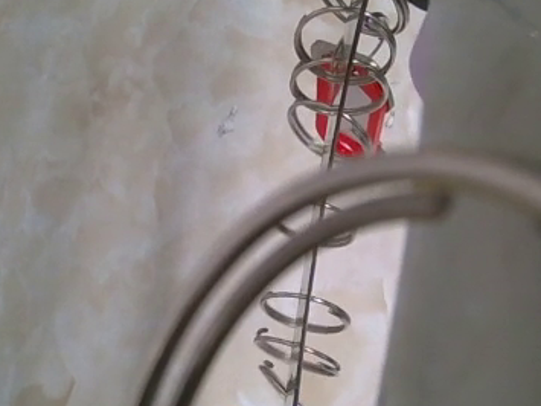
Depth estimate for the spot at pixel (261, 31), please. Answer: approx. 0.307 metres
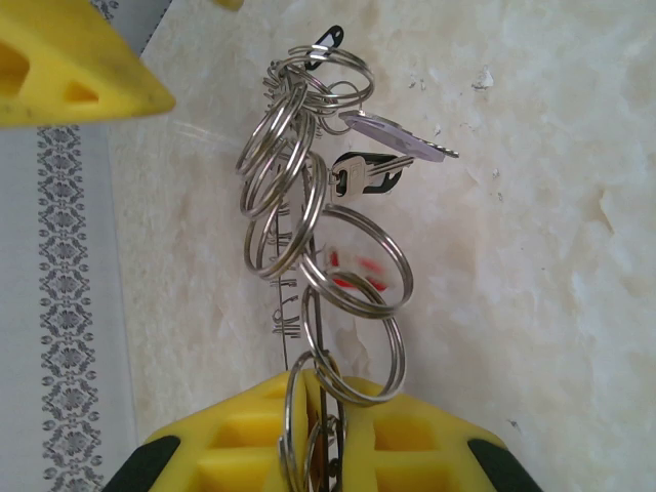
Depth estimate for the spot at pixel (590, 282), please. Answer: approx. 0.214 metres
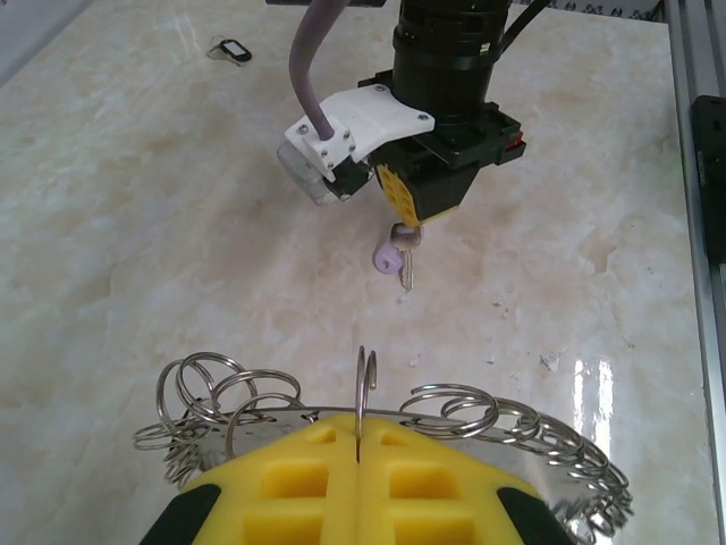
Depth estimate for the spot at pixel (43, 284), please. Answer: approx. 0.358 metres
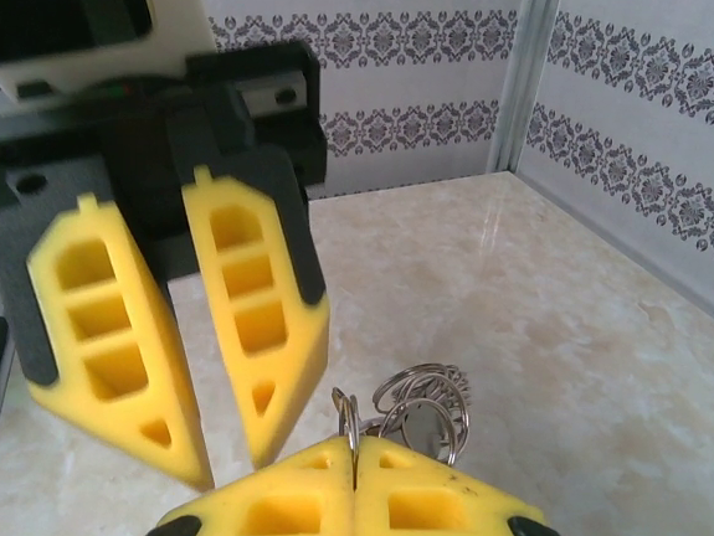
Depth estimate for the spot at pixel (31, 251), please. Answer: approx. 0.100 metres
